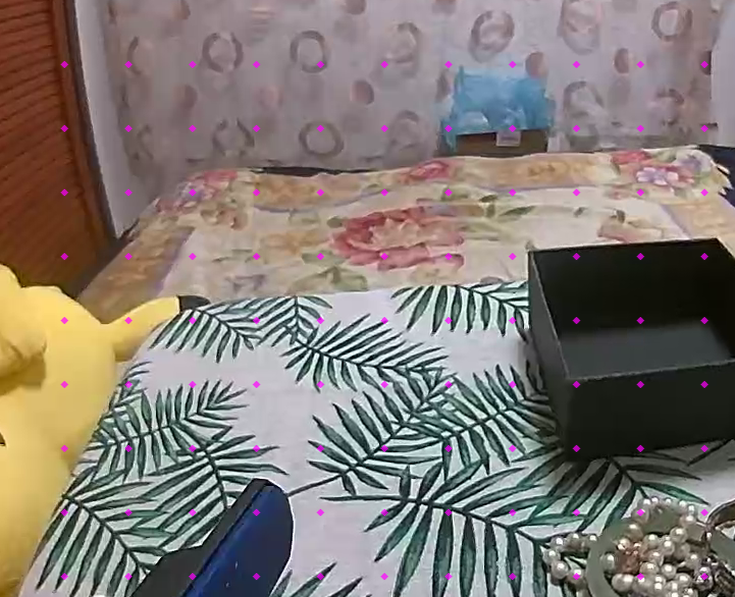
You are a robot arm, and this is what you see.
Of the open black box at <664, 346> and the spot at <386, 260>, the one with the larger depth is the spot at <386, 260>.
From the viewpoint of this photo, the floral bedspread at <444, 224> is one hundred twenty-six centimetres away.
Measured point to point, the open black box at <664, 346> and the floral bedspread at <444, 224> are ninety-two centimetres apart.
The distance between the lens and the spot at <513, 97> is two hundred three centimetres.
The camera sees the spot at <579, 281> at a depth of thirty-seven centimetres.
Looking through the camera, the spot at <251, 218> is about one hundred thirty-eight centimetres away.
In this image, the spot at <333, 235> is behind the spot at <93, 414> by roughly sixty-three centimetres.
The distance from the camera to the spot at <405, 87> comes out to two hundred eleven centimetres.
